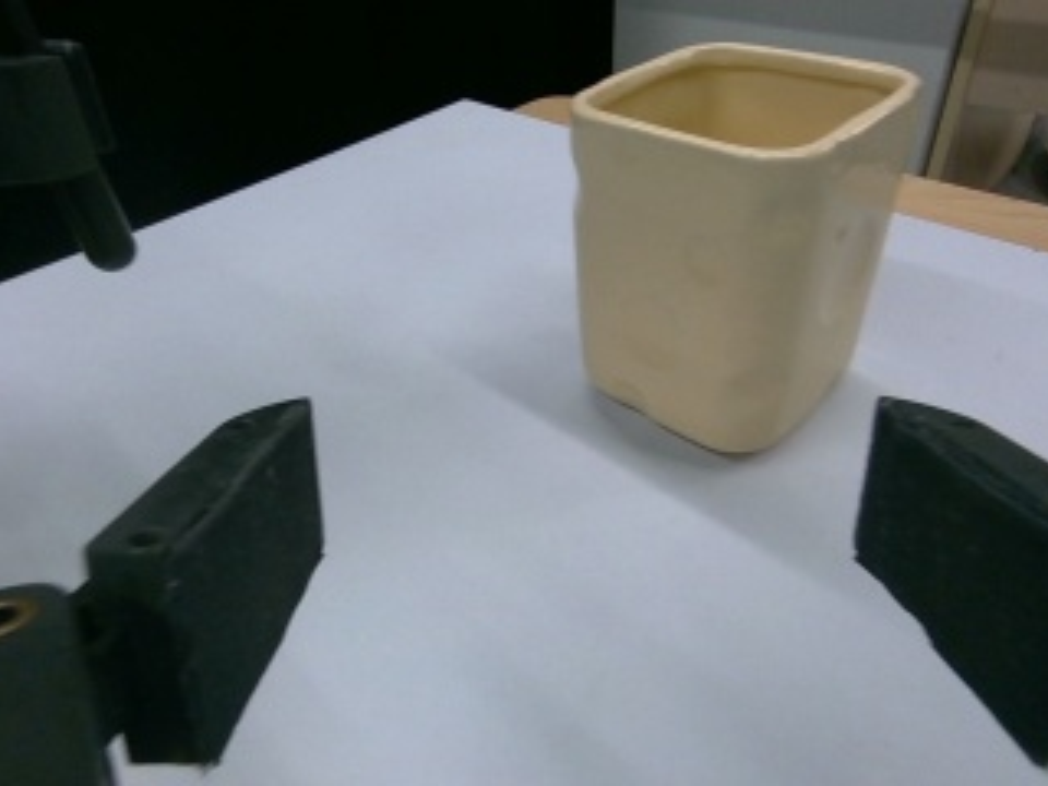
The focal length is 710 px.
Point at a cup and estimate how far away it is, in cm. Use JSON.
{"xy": [695, 155], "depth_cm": 18.1}
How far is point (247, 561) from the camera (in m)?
0.077
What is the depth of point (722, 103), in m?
0.250
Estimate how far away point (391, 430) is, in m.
0.270
